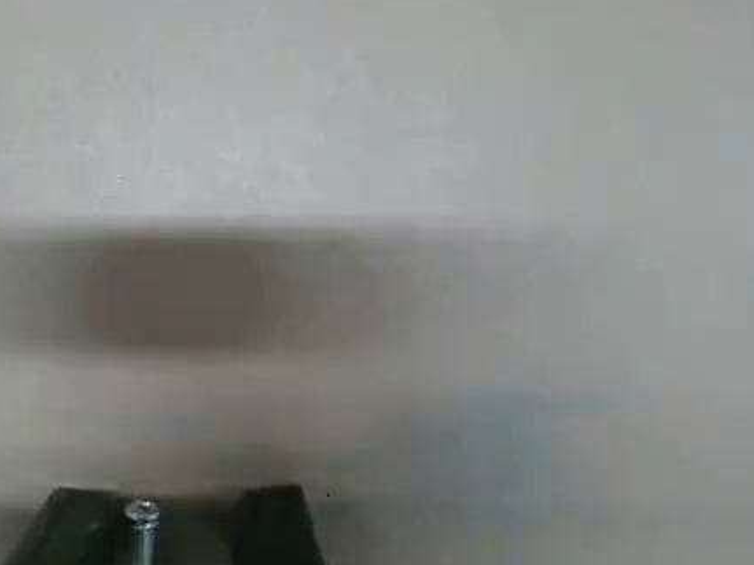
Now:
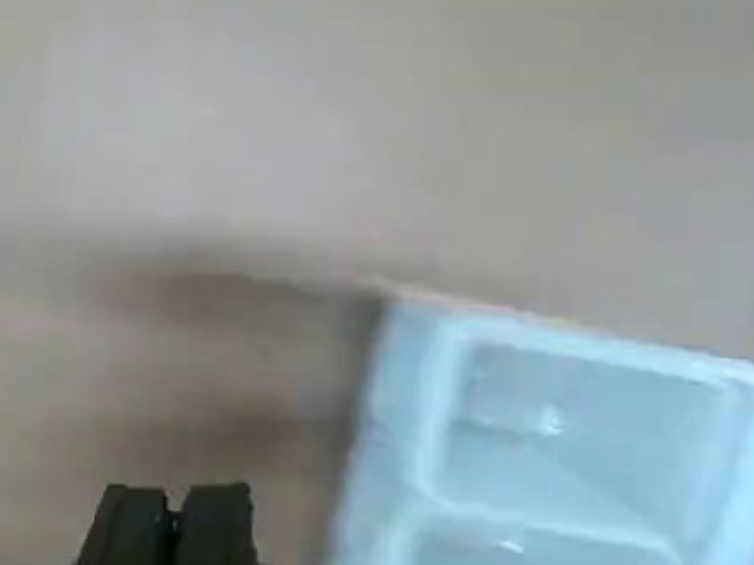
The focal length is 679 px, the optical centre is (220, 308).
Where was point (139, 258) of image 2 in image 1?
out of view
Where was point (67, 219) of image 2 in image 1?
[745, 350]
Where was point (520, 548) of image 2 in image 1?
out of view
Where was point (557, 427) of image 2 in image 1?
out of view
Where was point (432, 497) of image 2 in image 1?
out of view
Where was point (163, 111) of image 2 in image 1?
out of view
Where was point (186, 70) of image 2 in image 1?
out of view
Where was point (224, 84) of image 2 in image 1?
out of view
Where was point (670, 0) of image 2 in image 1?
out of view
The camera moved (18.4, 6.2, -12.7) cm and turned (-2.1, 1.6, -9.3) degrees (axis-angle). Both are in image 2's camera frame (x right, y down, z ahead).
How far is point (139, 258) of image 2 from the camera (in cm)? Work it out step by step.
Same point in image 1: out of view, so can't triangulate
Depth ≈ 29.4 cm
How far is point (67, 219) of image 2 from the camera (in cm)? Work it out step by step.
Same point in image 1: (745, 350)
Lens distortion: small
Corrected for the turn = (745, 350) rotated by (2.1, -1.6, 9.3) degrees = (702, 405)
Shift in x = 702 − 67 = 635 px
Pixels from centre = 702 − 220 = 482 px
Depth = (focal length × move right − pixels from centre × move ahead) / shift = (679 × 18.4 − 482 × (-12.7)) / 635 = (12493.6 − (-6121.4)) / 635 = 18615 / 635 = 29.3 cm
